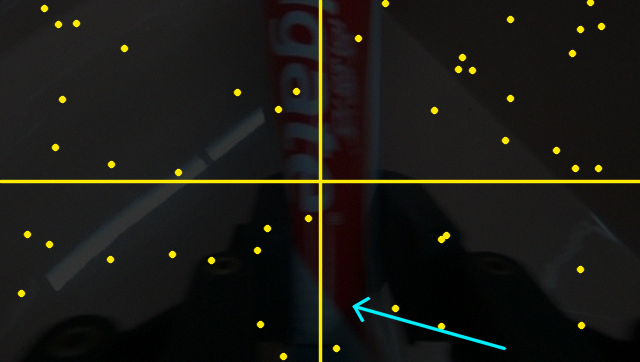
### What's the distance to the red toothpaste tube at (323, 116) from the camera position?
The depth is 3.1 inches.

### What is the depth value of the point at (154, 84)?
I'd say 4.9 inches.

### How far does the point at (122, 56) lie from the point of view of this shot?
About 4.9 inches from the camera.

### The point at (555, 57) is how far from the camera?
Roughly 4.1 inches from the viewpoint.

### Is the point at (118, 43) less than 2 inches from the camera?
nope

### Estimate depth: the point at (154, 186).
Close to 4.6 inches.

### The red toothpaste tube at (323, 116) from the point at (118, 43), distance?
roughly 3.5 inches

